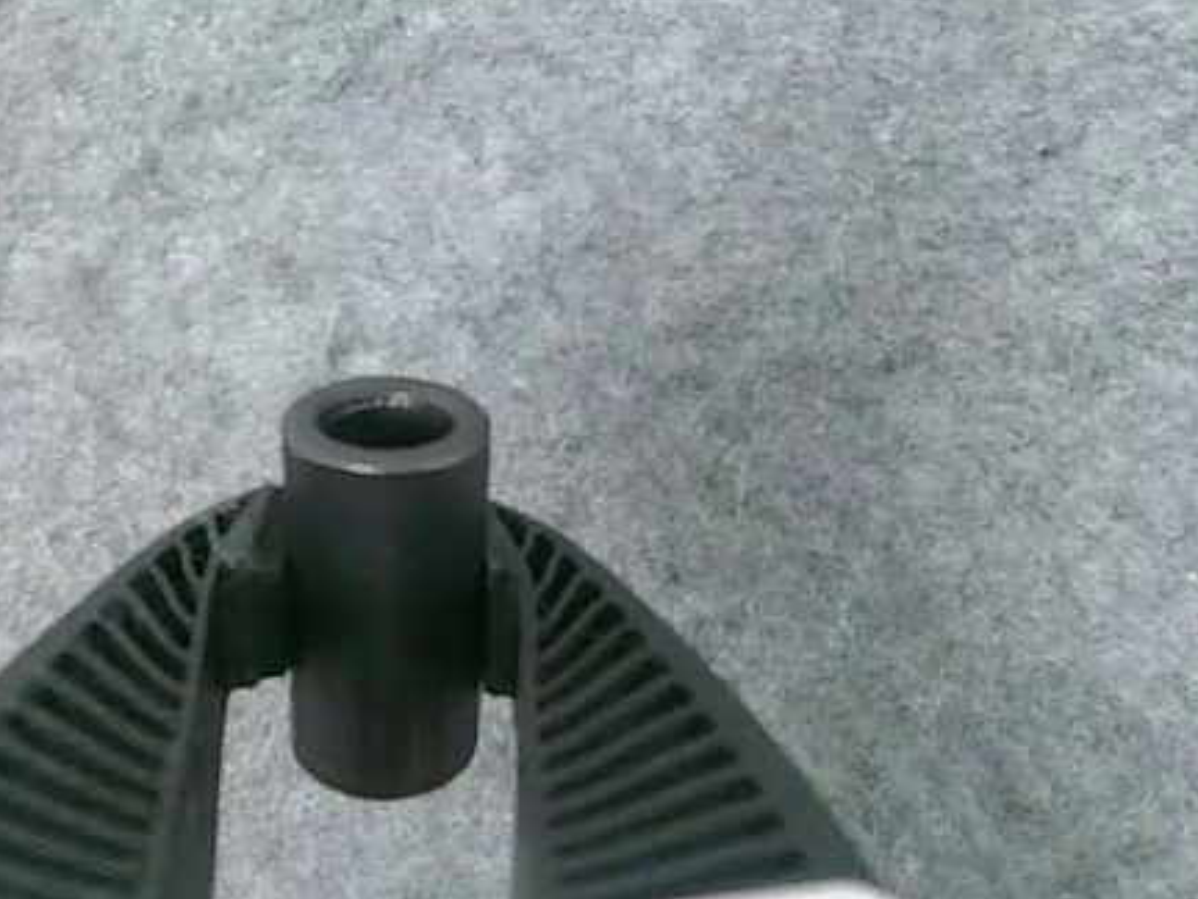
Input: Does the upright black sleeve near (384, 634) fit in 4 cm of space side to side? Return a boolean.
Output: True
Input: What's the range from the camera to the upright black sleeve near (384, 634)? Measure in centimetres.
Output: 11.9
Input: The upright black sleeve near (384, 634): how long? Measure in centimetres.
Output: 4.1
